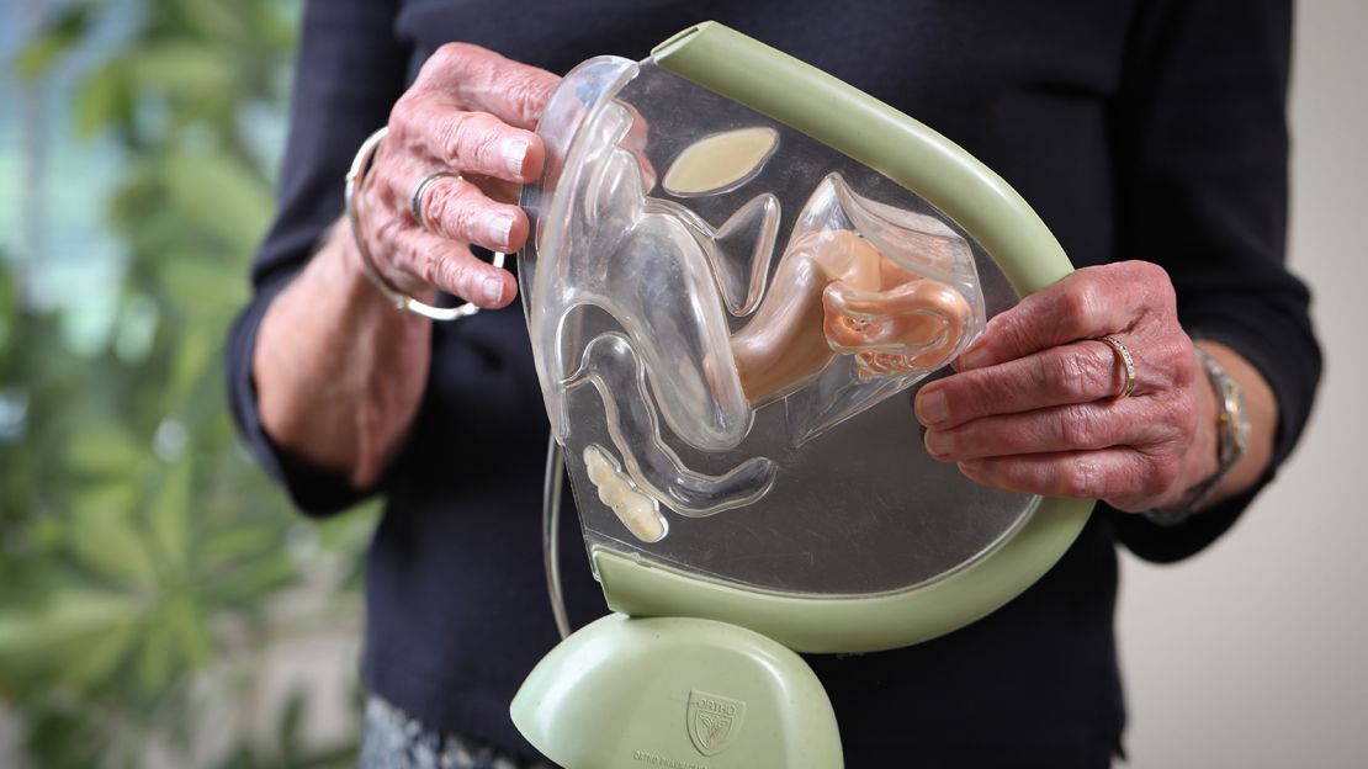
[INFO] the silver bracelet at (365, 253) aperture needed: 6.1cm
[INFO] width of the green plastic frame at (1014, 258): 16.1cm
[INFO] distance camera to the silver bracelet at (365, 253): 58.4cm
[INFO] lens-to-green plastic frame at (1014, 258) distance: 49.5cm
